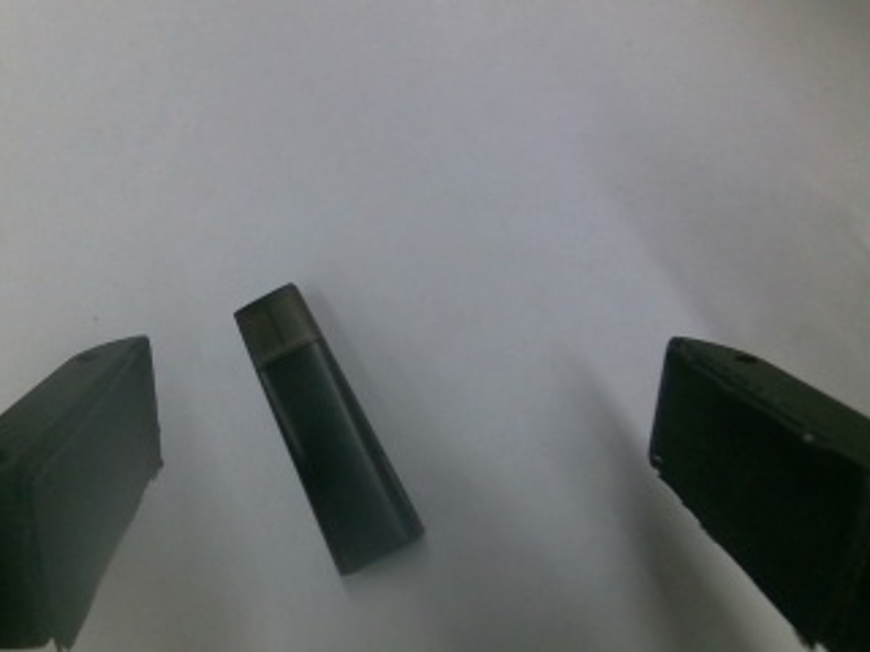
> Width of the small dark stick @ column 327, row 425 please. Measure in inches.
0.6 in
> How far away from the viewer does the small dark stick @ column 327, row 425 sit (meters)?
0.121 m
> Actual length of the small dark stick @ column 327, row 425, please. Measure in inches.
2.4 in
